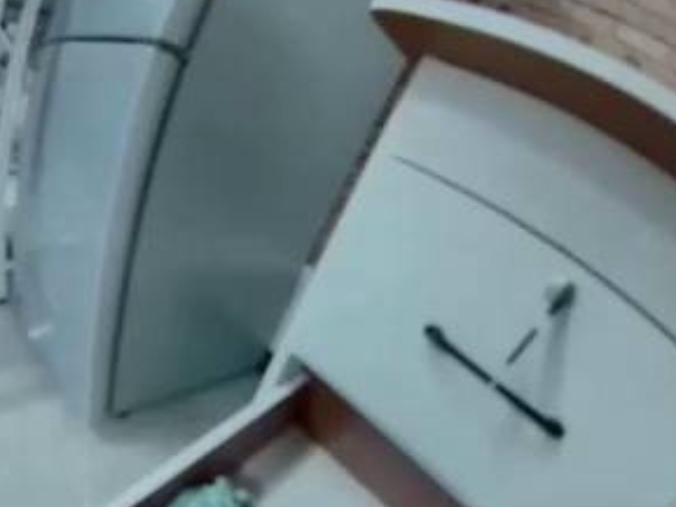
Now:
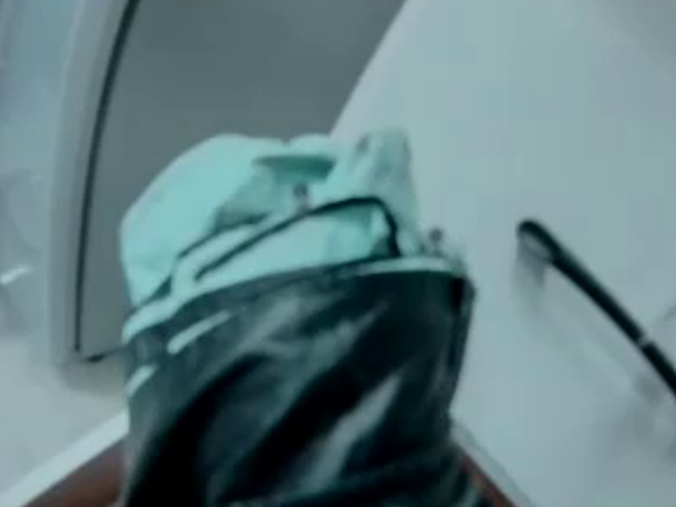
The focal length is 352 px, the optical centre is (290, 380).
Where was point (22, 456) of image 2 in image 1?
[62, 501]
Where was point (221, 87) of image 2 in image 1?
[228, 194]
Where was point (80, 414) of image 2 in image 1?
[118, 462]
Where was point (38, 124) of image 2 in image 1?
[84, 226]
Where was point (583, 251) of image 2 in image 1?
[463, 342]
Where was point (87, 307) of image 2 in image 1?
[120, 374]
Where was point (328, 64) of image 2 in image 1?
[312, 164]
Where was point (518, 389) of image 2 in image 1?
[437, 425]
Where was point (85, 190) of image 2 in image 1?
[123, 281]
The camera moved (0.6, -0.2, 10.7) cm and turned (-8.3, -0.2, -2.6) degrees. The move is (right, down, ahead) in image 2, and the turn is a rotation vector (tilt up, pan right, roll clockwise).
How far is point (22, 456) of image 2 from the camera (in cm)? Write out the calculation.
Same point in image 1: (62, 501)
Lens distortion: too large to triangulate
Depth by eye ~ 46.1 cm
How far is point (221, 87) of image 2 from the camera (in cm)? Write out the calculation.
Same point in image 1: (228, 194)
Lens distortion: too large to triangulate
Depth by eye ~ 37.2 cm
